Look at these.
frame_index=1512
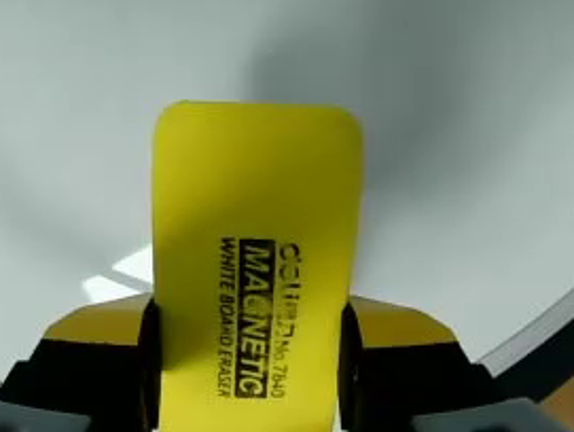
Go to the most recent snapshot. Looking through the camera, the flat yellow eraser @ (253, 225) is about 3.8 in away.
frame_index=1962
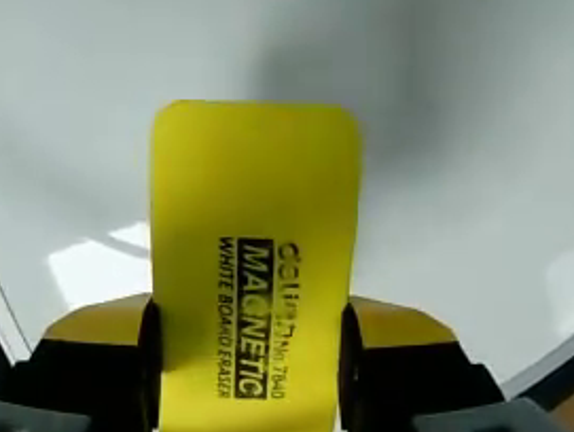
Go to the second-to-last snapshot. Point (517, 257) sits 8.0 in from the camera.
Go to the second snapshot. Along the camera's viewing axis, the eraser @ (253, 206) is 3.8 in out.
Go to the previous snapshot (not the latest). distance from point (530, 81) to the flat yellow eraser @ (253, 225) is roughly 6.6 in
